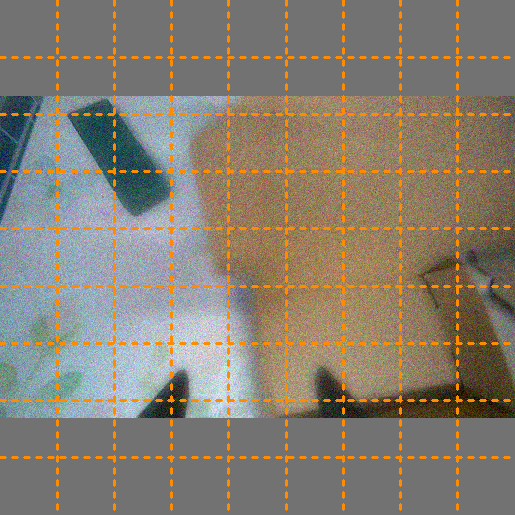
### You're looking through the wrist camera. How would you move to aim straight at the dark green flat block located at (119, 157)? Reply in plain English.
Relative to where the gripper currently aims, the dark green flat block located at (119, 157) lies 19.7cm to the left and 11.1cm up.

